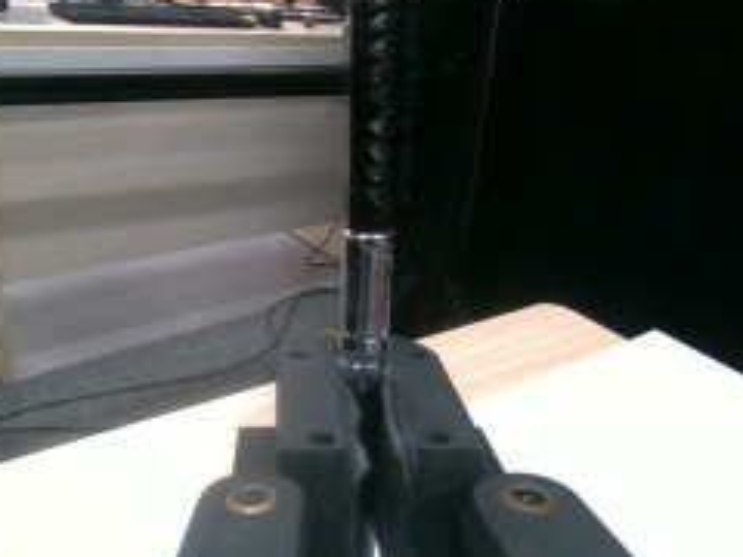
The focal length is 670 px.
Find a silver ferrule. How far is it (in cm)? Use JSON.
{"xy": [366, 264], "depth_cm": 8.7}
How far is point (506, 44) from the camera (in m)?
1.26
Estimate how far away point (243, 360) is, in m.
1.71
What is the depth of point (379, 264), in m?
0.09
